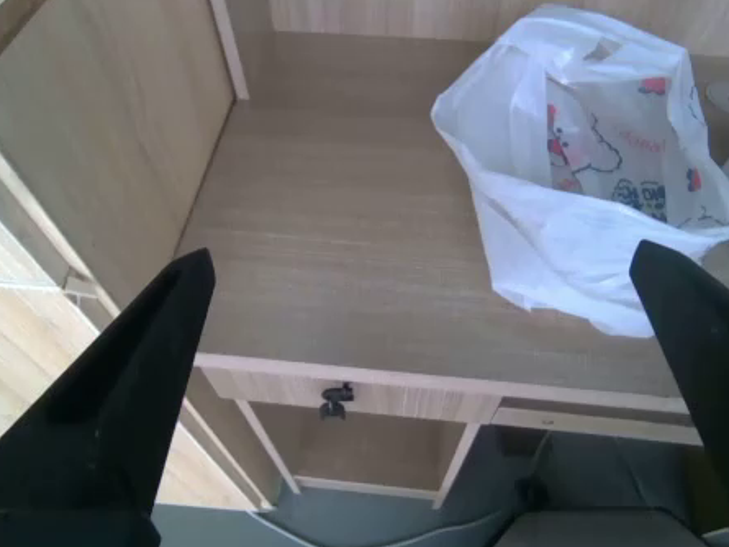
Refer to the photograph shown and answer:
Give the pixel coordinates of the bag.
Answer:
(585, 195)

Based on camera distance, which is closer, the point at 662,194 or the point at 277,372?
the point at 277,372

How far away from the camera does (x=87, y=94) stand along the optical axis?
360mm

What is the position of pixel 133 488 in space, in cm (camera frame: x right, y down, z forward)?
(-3.7, 3.5, 8.8)

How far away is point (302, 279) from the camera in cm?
49.2

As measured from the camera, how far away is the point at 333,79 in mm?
658

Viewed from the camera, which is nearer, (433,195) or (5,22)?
(5,22)

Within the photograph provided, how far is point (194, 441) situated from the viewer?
620mm

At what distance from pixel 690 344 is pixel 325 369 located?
14.25 inches

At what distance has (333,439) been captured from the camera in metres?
0.984

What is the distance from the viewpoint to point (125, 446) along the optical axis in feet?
0.283

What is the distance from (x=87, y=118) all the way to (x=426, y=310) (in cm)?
29.1

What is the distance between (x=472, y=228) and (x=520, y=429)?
2.325 feet

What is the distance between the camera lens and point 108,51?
14.98 inches

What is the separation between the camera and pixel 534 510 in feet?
3.370

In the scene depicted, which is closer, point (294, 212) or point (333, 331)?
point (333, 331)

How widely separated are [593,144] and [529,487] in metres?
0.707

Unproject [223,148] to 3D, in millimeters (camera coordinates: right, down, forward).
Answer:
(-149, -132, 590)
